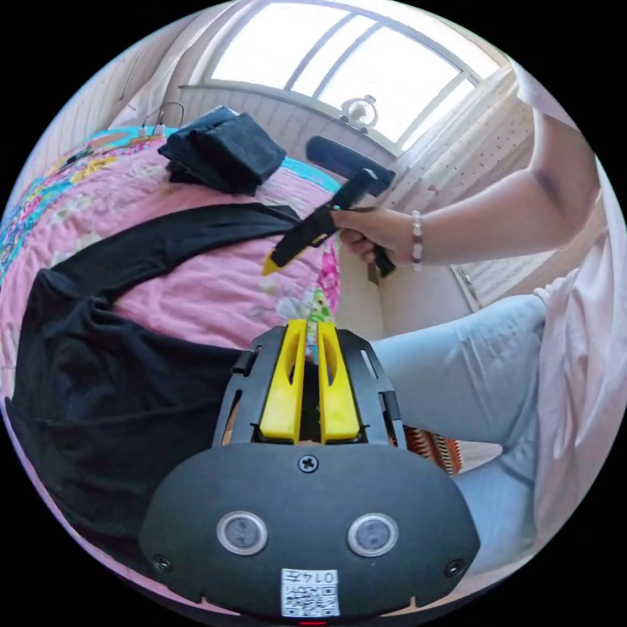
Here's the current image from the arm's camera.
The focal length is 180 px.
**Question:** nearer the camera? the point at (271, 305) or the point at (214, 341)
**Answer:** The point at (214, 341)

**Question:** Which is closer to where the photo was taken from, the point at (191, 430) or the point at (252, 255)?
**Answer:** The point at (191, 430)

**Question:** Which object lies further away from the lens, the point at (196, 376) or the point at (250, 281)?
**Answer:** The point at (250, 281)

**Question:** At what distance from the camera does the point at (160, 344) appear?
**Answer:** 24.3 cm

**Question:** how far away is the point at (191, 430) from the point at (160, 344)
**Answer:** 15.0 cm

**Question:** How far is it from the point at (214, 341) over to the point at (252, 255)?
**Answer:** 25.1 cm

